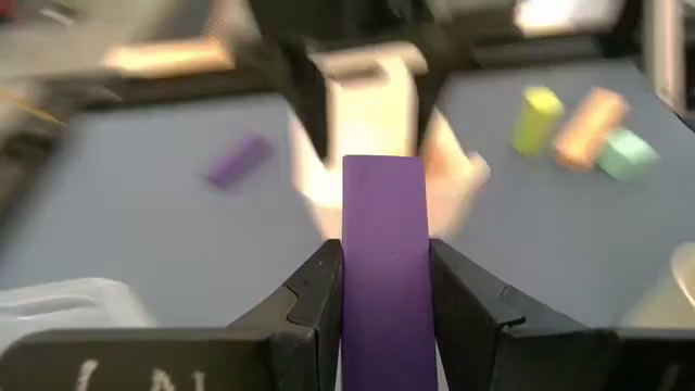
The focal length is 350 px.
Q: What distance separates point (73, 153) from the camera (inches)? Roughly is fine. Write numbers in words.
A: Seventeen inches
Q: What distance separates point (578, 96) from the camera (inches)? Roughly is fine. Write numbers in words.
A: Seventeen inches
Q: What distance separates point (477, 294) from the camera (inches)? Roughly is fine. Write numbers in words.
A: Three inches
Q: What distance separates point (645, 179) from the camera (inches)? Roughly is fine. Write numbers in words.
A: Thirteen inches
